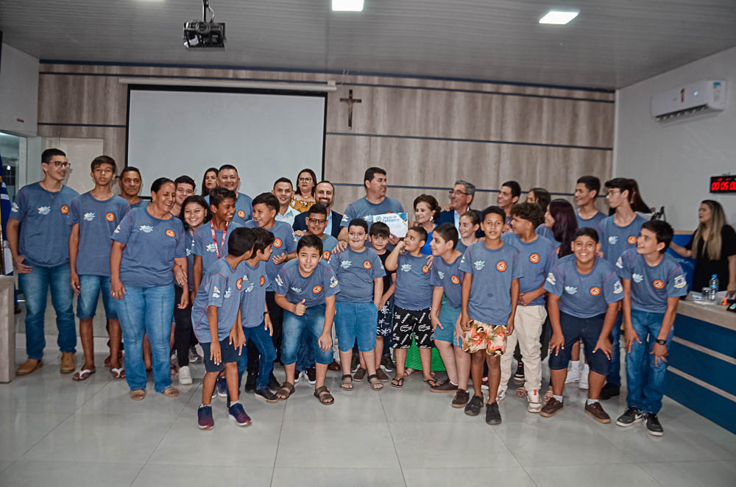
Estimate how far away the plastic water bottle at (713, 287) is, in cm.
360.2
